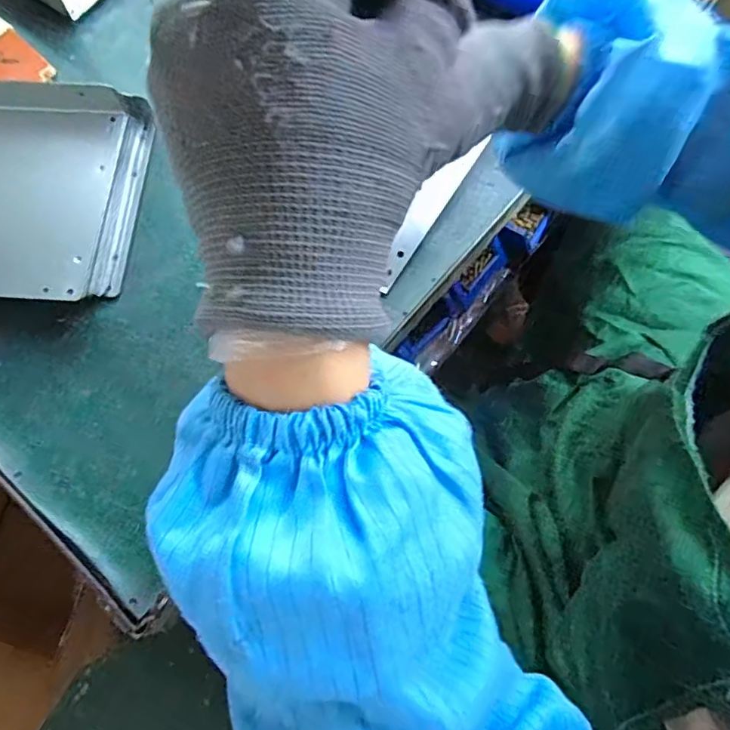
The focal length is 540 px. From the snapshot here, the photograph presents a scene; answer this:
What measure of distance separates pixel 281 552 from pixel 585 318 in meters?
0.488

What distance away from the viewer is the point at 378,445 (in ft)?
0.487

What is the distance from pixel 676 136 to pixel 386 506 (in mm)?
244

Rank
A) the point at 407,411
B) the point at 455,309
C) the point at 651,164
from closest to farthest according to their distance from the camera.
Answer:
the point at 407,411, the point at 651,164, the point at 455,309

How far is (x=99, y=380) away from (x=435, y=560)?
0.313 meters

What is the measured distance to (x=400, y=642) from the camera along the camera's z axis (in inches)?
5.80

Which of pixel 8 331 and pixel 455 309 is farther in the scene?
pixel 455 309

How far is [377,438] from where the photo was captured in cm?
14.9

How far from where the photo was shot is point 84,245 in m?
0.376

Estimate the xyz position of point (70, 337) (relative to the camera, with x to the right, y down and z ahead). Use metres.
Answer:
(-0.215, -0.020, 0.383)

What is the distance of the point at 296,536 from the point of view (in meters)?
0.140

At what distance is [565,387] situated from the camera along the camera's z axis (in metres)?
0.513

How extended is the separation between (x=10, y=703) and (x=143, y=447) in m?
0.655

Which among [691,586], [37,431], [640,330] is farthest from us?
[640,330]

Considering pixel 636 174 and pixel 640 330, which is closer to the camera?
pixel 636 174

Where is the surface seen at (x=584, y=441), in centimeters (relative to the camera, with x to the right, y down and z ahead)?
(18.0, 6.2, 46.0)

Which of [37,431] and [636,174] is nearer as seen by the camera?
[636,174]

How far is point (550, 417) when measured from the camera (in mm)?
513

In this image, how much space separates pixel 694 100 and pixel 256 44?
0.753ft

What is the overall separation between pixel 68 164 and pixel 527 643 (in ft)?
1.516

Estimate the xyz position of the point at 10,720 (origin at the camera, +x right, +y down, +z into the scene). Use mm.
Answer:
(-480, 479, 728)

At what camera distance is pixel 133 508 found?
353mm

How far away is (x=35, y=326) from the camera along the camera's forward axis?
0.380m
